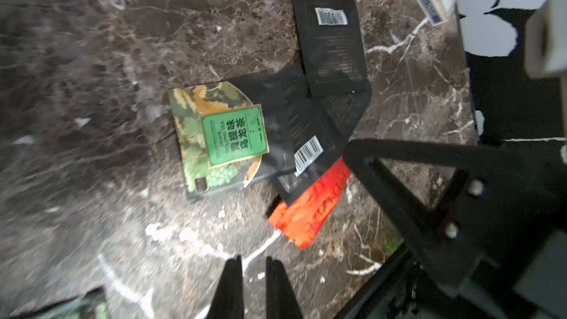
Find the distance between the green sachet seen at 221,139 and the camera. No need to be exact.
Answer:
About 18 cm.
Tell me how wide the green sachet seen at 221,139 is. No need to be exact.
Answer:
About 9 cm.
